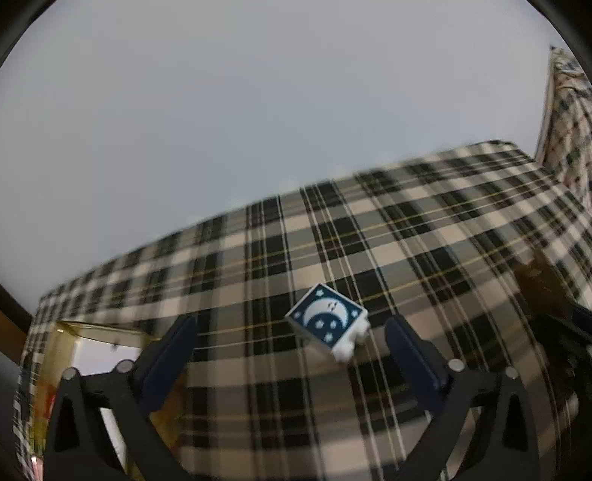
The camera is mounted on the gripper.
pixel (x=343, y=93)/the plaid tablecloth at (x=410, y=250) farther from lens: pixel (x=343, y=93)
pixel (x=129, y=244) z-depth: 29.5 cm
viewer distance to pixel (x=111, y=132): 18.5 cm
